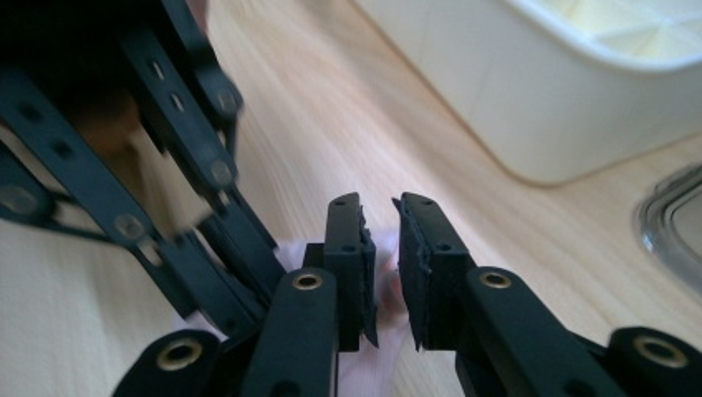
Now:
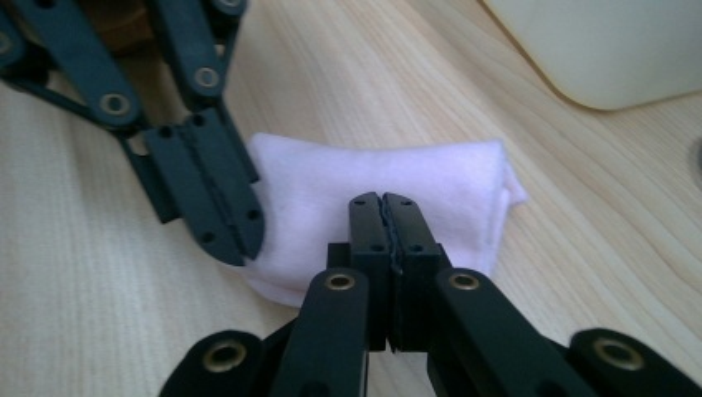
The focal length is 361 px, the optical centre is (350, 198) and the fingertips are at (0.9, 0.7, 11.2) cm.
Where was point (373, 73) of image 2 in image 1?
[334, 169]
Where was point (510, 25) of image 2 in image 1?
[458, 111]
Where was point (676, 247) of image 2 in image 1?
[626, 315]
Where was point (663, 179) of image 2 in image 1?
[610, 246]
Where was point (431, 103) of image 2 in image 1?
[389, 193]
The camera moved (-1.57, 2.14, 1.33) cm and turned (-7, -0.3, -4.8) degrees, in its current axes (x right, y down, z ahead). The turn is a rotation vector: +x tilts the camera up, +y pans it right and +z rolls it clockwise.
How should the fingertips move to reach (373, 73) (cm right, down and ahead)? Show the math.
Match in image 1: (334, 169)
Lens distortion: small
Corrected for the turn = (334, 169) rotated by (7, 0.3, 4.8) degrees = (340, 123)
Disparity in y = 123 - 73 = 50 px
Pixels from centre = 123 - 198 = -75 px
Depth = (focal length * move down - pixels from centre * move ahead) / disparity = (361 * 2.14 - (-75) * 1.33) / 50 = (772.54 - (-99.75)) / 50 = 872.29 / 50 = 17.4 cm
Right of the camera = (x - centre x) * depth / focal length = (373 - 350) * 17.4 / 361 = 1.1 cm
Down from the camera = (y - centre y) * depth / focal length = (73 - 198) * 17.4 / 361 = -6.0 cm
Offset = (right, down, depth) - fingertips = (1.1, -6.0, 17.4) - (0.9, 0.7, 11.2) = (0.2, -6.7, 6.2) cm
Would closing now pinch that exact spot? no
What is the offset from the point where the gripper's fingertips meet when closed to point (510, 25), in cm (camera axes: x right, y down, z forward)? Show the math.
Match in image 1: (458, 111)
Lens distortion: small
Corrected for the turn = (458, 111) rotated by (7, 0.3, 4.8) degrees = (473, 73)
Disparity in y = 73 - 25 = 48 px
Pixels from centre = 73 - 198 = -125 px
Depth = (focal length * move down - pixels from centre * move ahead) / disparity = (361 * 2.14 - (-125) * 1.33) / 48 = (772.54 - (-166.25)) / 48 = 938.79 / 48 = 19.6 cm
Right of the camera ≈ 8.8 cm
Down from the camera ≈ -9.5 cm
Offset = (right, down, depth) - fingertips = (8.8, -9.5, 19.6) - (0.9, 0.7, 11.2) = (7.9, -10.2, 8.4) cm
Would closing now pinch that exact spot? no
